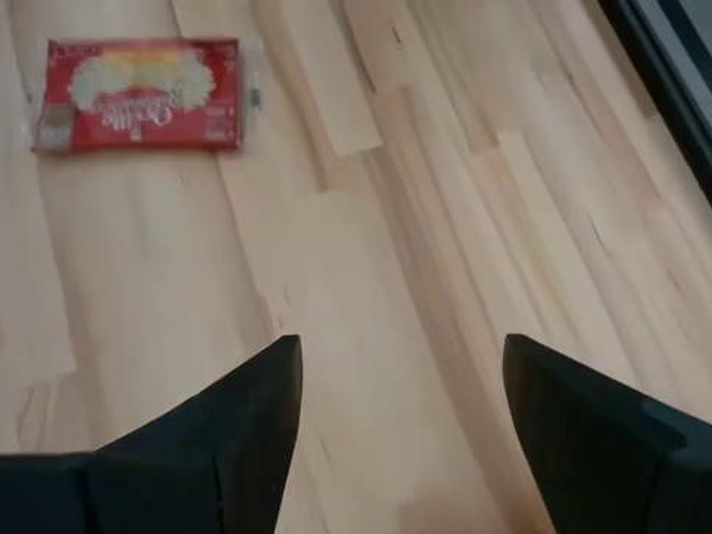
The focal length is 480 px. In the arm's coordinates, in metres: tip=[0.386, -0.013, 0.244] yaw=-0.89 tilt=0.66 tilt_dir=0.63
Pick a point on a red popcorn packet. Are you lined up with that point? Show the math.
Red popcorn packet: pixel (140, 94)
Spot straight below the gripper: (363, 398)
Offset right in the picture ≈ -0.188 m
Offset up in the picture ≈ 0.243 m
Picture right, in the arm's axes = (cos(yaw), sin(yaw)) = (cos(-0.89), sin(-0.89)) = (0.629, -0.777)
Picture up, in the arm's axes = (-sin(yaw), cos(yaw)) = (0.777, 0.629)
Move = offset right × picture right + offset up × picture up = -0.188 × (0.629, -0.777) + 0.243 × (0.777, 0.629) = (0.071, 0.299) m
New position = tip + move = (0.386, -0.013) + (0.071, 0.299) = (0.457, 0.286) m
Distance to move = √(0.071² + 0.299²) = 0.307 m
Lined up (within 0.02 m)? 0.307 ≥ 0.02, so no
